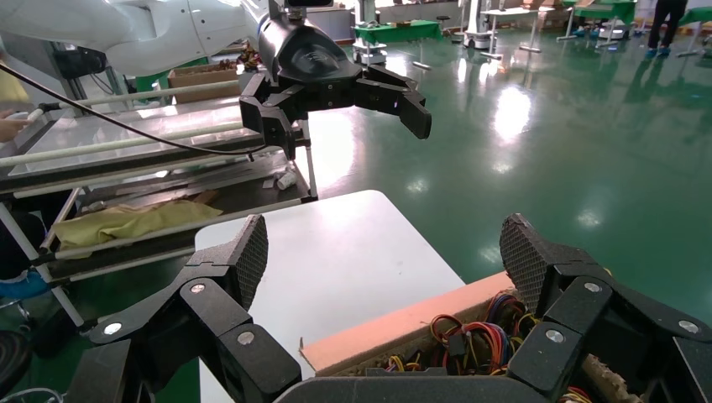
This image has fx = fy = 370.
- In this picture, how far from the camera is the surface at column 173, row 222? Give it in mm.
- ~1310 mm.
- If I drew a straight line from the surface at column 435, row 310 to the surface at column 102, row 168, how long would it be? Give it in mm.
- ~1144 mm.
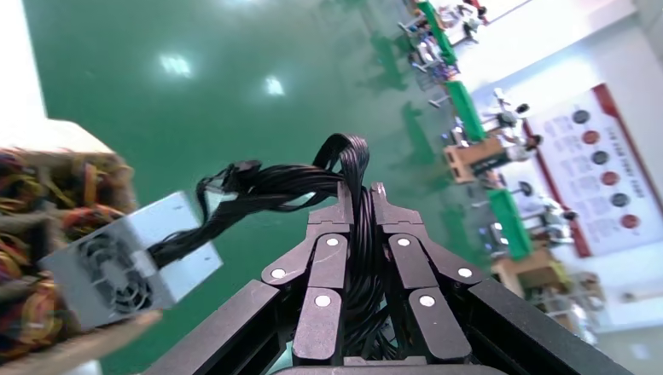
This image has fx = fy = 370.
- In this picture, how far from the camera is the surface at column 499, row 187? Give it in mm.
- ~3809 mm.
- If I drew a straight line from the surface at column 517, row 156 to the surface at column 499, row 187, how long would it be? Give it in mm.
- ~410 mm.
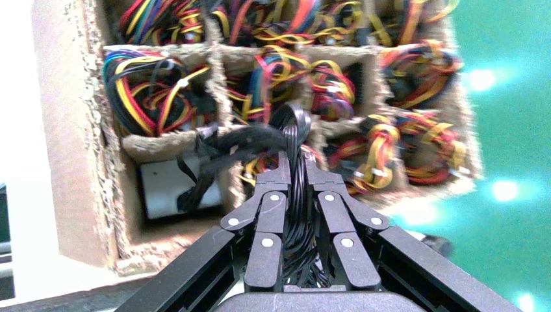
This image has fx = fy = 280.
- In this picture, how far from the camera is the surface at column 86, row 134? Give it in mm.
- ~199 mm.
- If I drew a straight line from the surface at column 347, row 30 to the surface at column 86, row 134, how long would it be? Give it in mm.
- ~276 mm.
